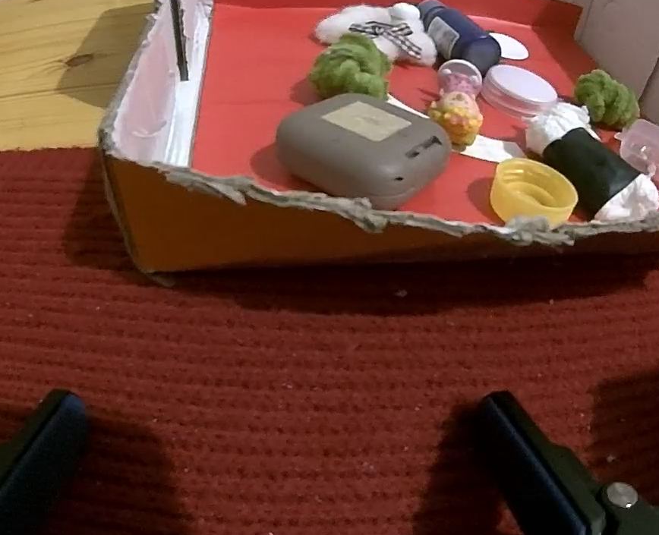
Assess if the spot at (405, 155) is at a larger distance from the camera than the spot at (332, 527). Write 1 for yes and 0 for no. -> 1
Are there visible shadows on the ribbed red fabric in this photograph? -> Yes, dark shadows are visible on the ribbed red fabric.
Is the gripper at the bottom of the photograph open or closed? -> The gripper is open, with its two fingers spread apart.
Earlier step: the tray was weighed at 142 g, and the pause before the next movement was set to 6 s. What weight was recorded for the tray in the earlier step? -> 142 g
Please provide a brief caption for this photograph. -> Small assorted items in a red-lined cardboard box
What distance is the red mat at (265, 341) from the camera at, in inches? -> 4.9 in
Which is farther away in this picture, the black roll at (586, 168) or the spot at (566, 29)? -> the spot at (566, 29)
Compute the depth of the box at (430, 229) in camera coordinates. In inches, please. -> 3.6 in
